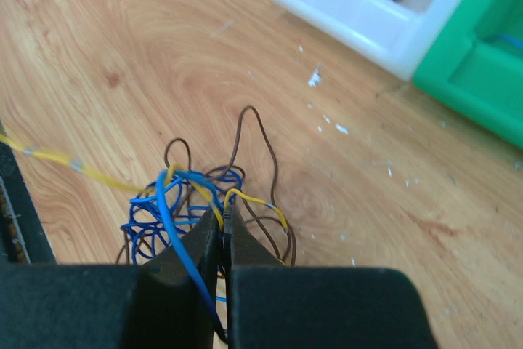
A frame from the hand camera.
Distance the end effector must still advance to come level with the green plastic bin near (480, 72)? Measure in m.

The green plastic bin: 0.042 metres.

Say whether the green plastic bin is left of the gripper.

No

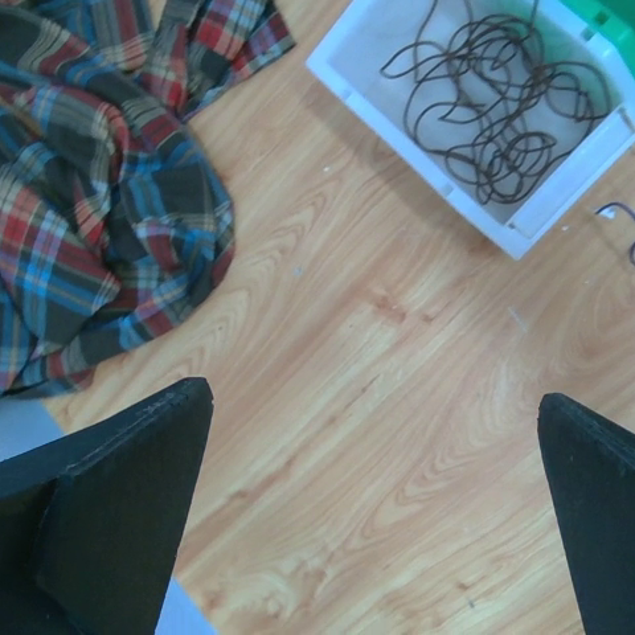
Distance the end effector must still advance to come level with the white plastic bin near (351, 46)? Measure in m.

The white plastic bin near (351, 46): 0.286 metres.

Say whether the white plastic bin near (351, 46) is left of the gripper.

Yes

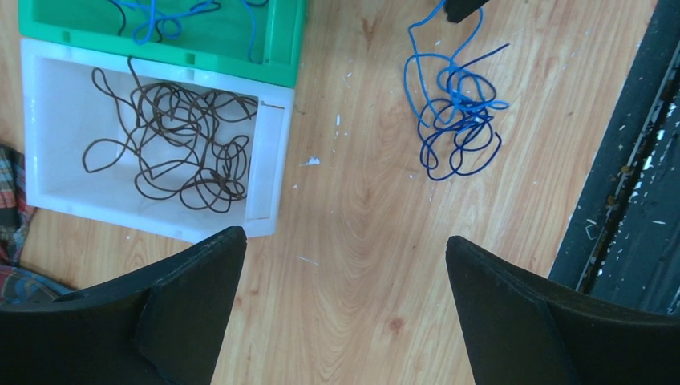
Distance the end effector must still advance to come level with the green plastic bin near (48, 26)? Measure in m.

The green plastic bin near (48, 26): 0.149 metres.

Say whether the green plastic bin near (48, 26) is left of the gripper.

Yes

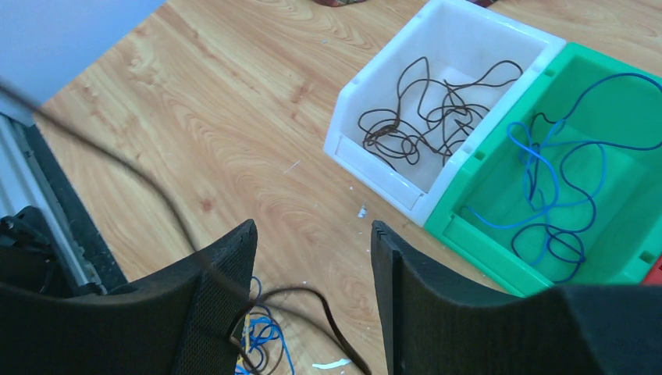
Distance the end effector must still advance to come level with the green plastic bin near (617, 117)? Measure in m.

The green plastic bin near (617, 117): 0.135 metres.

Say whether the white plastic bin near (465, 37) is left of the gripper.

No

